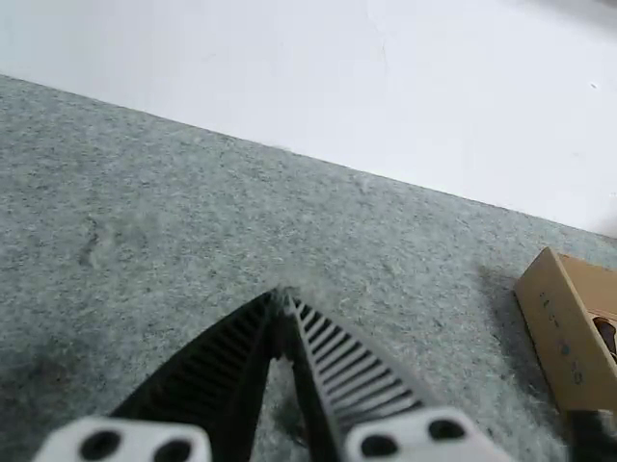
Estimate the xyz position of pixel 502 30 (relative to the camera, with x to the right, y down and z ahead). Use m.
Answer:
(0.177, -0.182, 0.395)

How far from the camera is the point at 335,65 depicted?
412 mm

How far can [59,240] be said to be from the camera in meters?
0.273

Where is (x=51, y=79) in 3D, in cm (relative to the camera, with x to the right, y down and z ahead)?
(-24.3, -14.4, 41.4)

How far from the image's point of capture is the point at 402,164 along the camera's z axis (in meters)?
0.476

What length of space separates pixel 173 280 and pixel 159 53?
239mm

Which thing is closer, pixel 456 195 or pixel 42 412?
pixel 42 412

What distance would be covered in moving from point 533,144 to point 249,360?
46.4 centimetres

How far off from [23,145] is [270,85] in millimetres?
216

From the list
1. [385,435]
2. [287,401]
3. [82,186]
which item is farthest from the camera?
[82,186]

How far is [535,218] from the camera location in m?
0.515

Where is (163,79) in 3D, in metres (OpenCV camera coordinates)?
(-0.138, -0.145, 0.417)

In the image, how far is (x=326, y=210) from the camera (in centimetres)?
39.3

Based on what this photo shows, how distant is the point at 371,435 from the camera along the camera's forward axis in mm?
73

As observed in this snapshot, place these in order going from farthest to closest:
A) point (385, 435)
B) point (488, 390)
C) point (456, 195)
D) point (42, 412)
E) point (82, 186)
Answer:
point (456, 195) → point (82, 186) → point (488, 390) → point (42, 412) → point (385, 435)

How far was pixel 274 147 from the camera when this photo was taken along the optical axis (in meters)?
0.460

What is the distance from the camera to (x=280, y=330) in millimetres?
117

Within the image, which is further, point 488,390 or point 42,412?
point 488,390

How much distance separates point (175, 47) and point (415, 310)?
31.3 centimetres

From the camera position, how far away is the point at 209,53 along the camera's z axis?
403mm

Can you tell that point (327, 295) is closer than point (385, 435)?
No

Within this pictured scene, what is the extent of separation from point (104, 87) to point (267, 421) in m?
0.354

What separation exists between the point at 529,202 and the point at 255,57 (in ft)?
1.150
